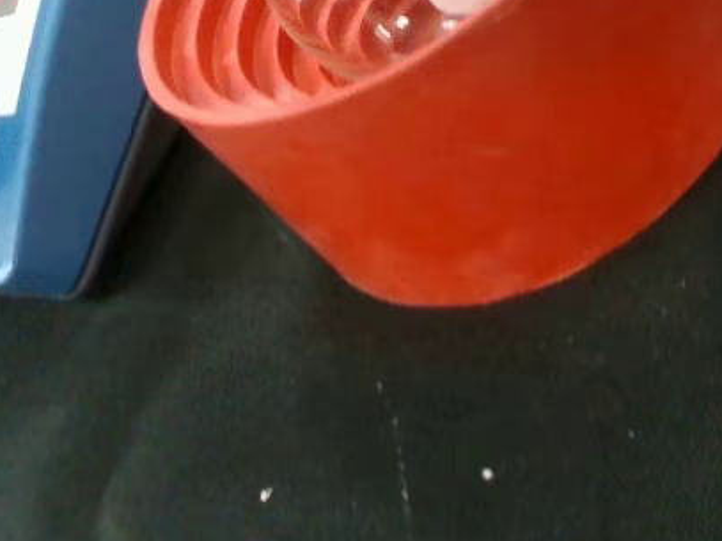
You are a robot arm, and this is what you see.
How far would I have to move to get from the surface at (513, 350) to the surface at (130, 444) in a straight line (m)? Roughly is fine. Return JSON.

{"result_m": 0.08}

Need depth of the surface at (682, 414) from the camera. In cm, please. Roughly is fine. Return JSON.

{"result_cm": 14}

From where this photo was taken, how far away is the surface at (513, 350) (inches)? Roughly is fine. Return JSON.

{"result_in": 7}

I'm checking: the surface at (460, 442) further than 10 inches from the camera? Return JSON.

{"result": false}

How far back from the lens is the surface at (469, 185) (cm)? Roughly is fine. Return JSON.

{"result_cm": 15}

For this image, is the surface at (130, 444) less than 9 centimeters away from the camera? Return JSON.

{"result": false}

